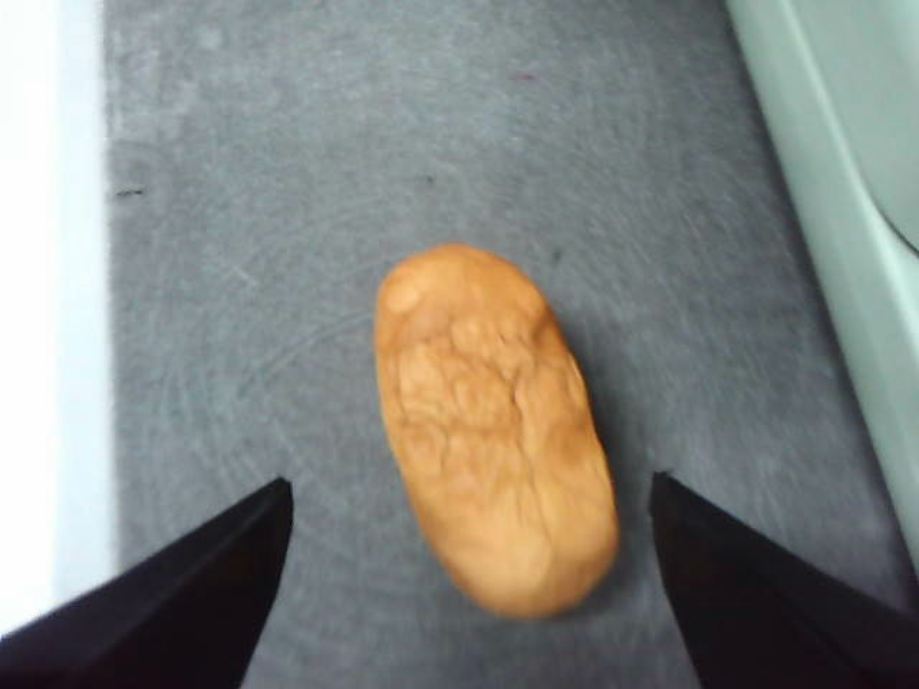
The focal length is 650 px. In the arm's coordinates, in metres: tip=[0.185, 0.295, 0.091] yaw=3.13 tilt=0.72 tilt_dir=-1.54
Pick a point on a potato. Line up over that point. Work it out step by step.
Potato: at (496, 422)
Spot straight below the gripper: (477, 510)
Error right in the picture ≈ 0.005 m
Error up in the picture ≈ 0.020 m
Picture right, in the arm's axes = (cos(yaw), sin(yaw)) = (cos(3.13), sin(3.13)) = (-1.000, 0.012)
Picture up, in the arm's axes = (-sin(yaw), cos(yaw)) = (-0.012, -1.000)
Move = error right · picture right + error up · picture up = 0.005 · (-1.000, 0.012) + 0.020 · (-0.012, -1.000) = (-0.005, -0.020) m
Goal = tip + move = (0.185, 0.295) + (-0.005, -0.020) = (0.180, 0.275) m
Length of the move = √((-0.005)² + (-0.020)²) = 0.021 m
Lined up to begin with (within 0.02 m)? 0.021 ≥ 0.02, so no
